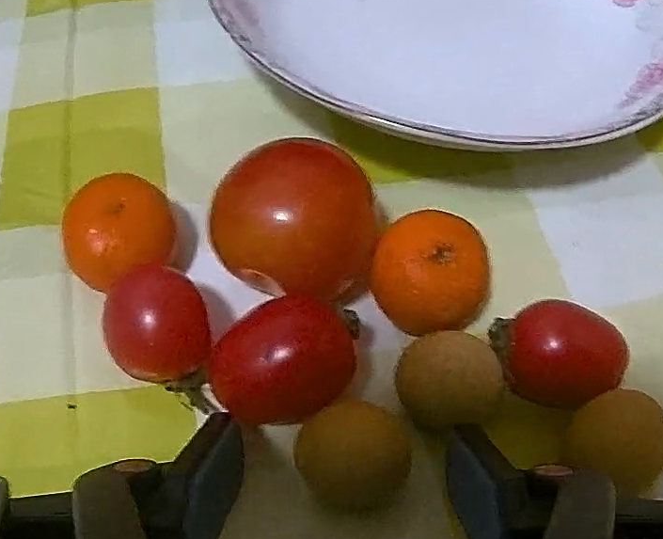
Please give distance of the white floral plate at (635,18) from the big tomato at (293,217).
17.9 centimeters.
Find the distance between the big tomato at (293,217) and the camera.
16.5 centimeters.
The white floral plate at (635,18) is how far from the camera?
25.0 centimeters.
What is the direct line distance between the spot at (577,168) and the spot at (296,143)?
10.5 centimeters.
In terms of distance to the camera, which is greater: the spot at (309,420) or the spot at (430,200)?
The spot at (430,200).
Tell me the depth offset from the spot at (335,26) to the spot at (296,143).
-7.3 centimeters.
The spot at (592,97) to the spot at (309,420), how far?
15.7 centimeters.
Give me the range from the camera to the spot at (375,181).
21.9 centimeters.
